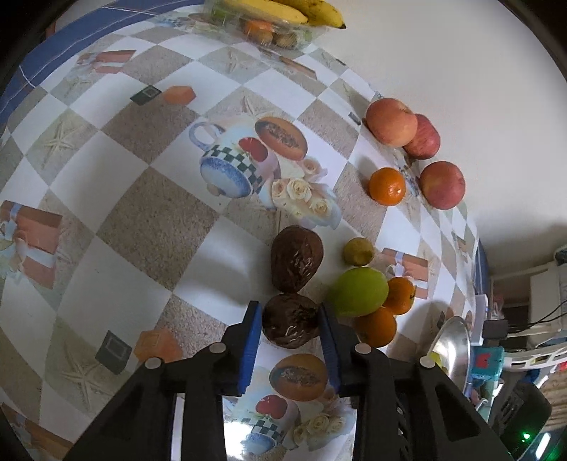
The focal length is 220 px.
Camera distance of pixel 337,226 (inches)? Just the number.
7.4
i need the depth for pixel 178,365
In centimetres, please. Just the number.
6.7
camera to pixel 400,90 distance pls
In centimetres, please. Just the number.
28.5
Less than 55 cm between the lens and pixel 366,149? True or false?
true
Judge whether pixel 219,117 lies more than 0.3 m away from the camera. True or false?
false
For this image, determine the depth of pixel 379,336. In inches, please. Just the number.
6.1
